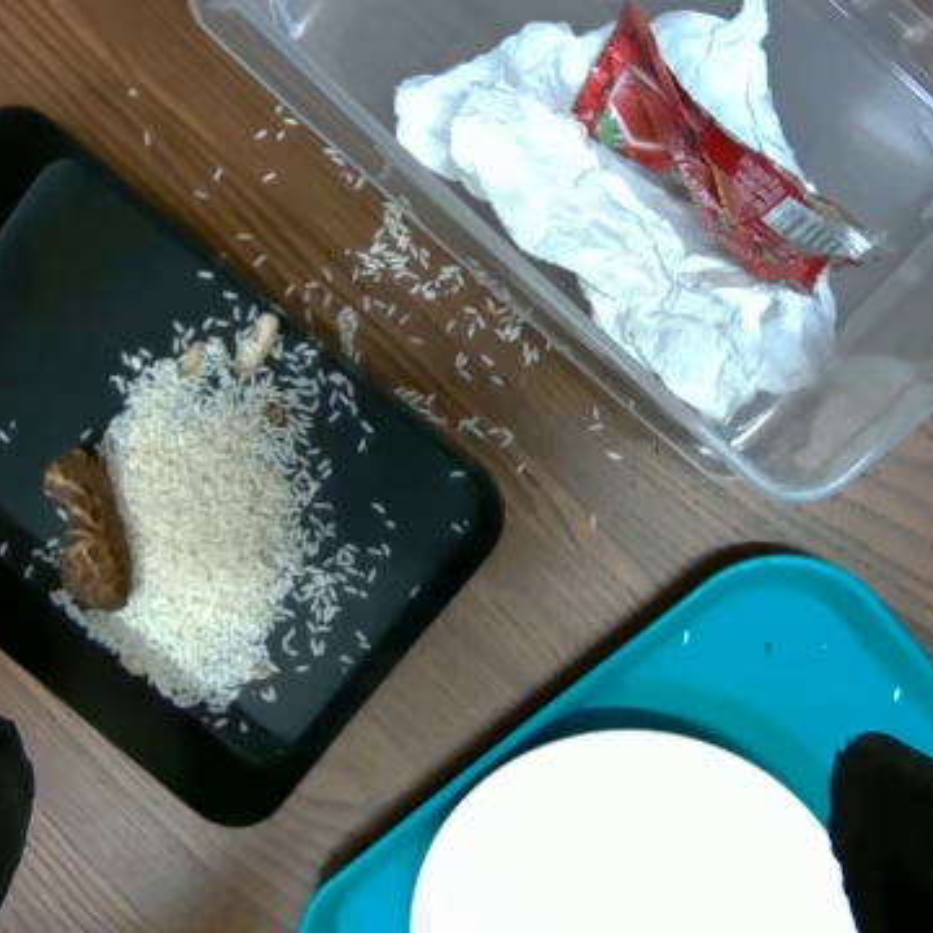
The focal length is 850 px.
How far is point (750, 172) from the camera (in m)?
0.309
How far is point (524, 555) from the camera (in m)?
0.365
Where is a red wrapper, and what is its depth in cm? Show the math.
Pixel: (781, 229)
Endpoints: (601, 58), (821, 274)
Size in pixels = sqrt((821 - 601)^2 + (274 - 58)^2) = 308 px
Real size: about 11.6 cm
Distance = focal length * real size / size in pixels = 850 * 11.6 / 308 = 32.0 cm
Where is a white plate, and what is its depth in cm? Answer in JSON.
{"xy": [625, 830], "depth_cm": 36.1}
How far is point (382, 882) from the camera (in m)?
0.377
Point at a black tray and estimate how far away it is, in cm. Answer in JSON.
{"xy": [32, 281], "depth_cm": 37.5}
